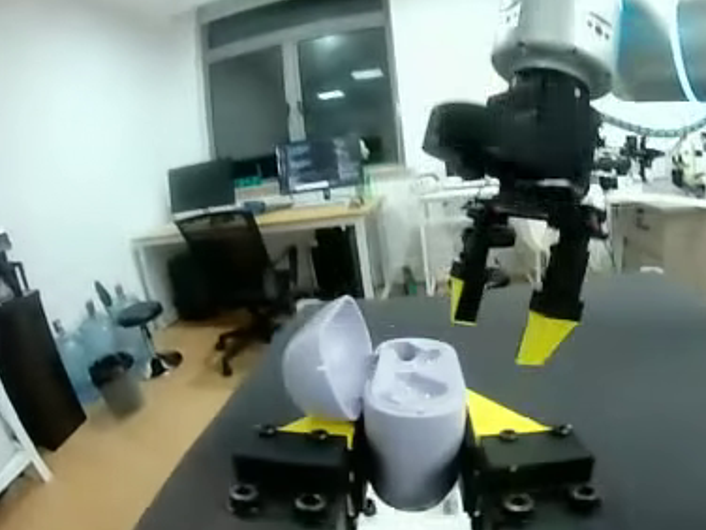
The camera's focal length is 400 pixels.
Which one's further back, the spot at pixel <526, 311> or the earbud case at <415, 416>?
the spot at pixel <526, 311>
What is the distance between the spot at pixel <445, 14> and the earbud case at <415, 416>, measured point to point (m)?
2.985m
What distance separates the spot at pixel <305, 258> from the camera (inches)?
96.0in
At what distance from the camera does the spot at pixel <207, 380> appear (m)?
1.965m
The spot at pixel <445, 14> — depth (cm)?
236.3cm
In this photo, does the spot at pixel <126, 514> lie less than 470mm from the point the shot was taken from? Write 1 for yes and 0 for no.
0
